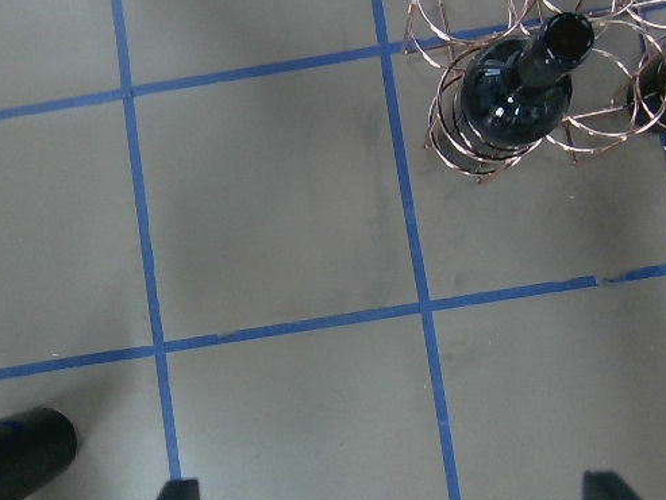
Estimate depth: the spot at pixel (x=437, y=266). Round it. Don't use digits.
Fifty-six centimetres

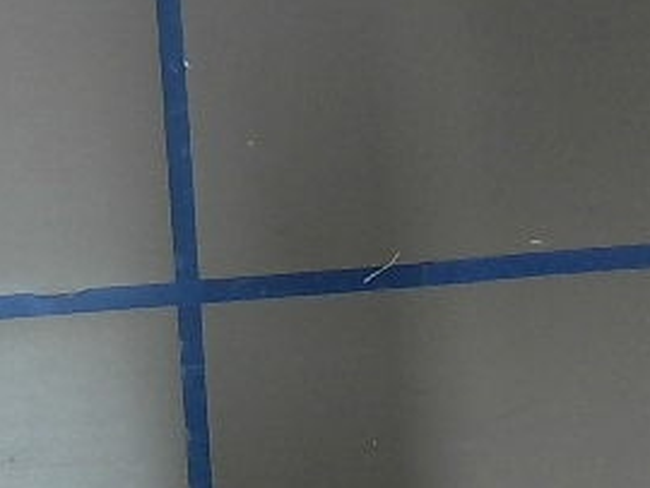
Estimate depth: the spot at pixel (x=453, y=356). Round it. Don't use digits.
Forty-eight centimetres

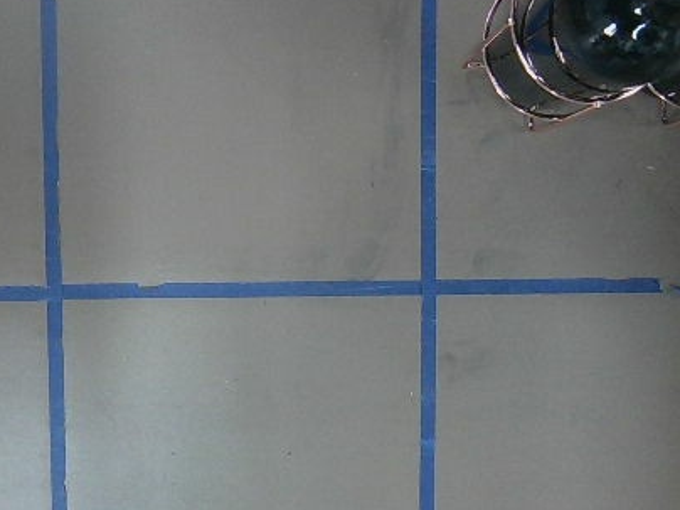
Estimate depth: the spot at pixel (x=408, y=137). Round it. Don't use digits.
Fifty-one centimetres

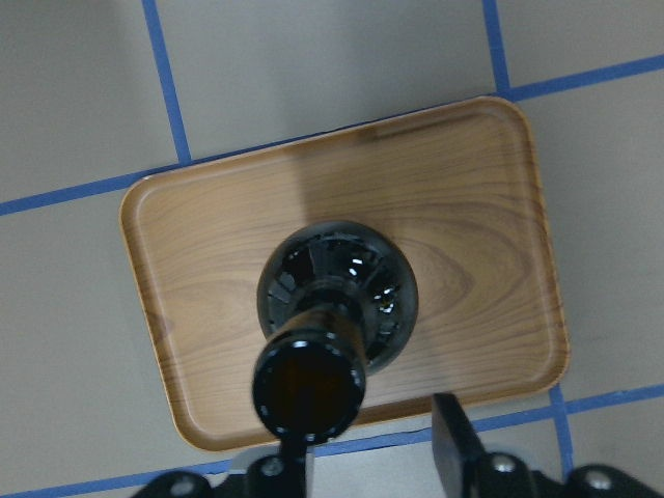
Estimate depth: the spot at pixel (x=215, y=198). Round it. Don't use digits.
Thirty-seven centimetres

